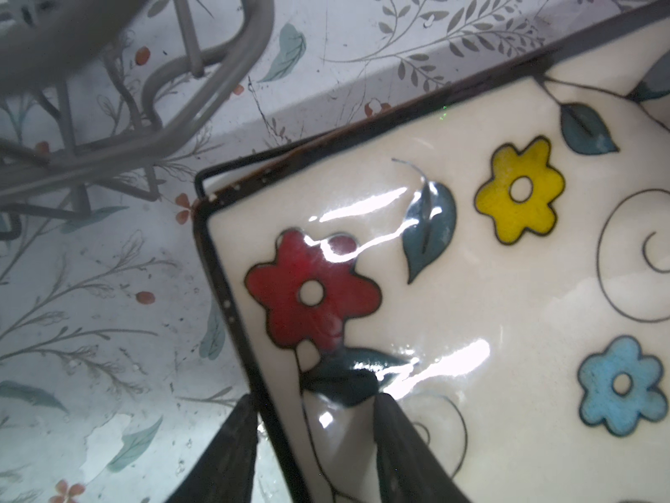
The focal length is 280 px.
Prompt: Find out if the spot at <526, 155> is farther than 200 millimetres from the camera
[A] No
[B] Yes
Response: A

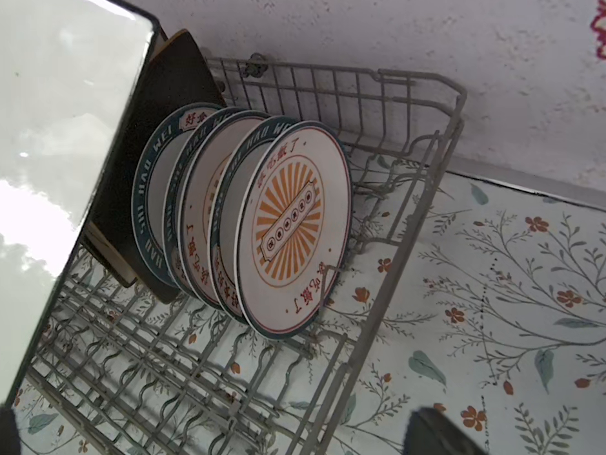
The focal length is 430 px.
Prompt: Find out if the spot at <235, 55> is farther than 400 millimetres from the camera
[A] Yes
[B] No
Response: A

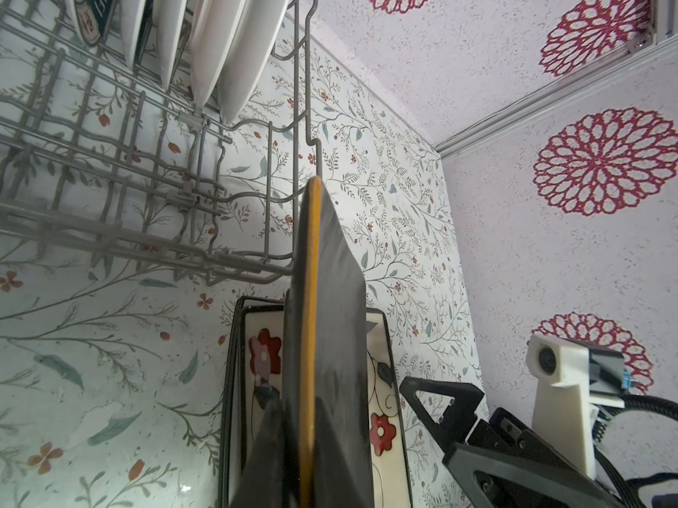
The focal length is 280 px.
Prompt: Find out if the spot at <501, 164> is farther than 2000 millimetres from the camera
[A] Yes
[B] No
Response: B

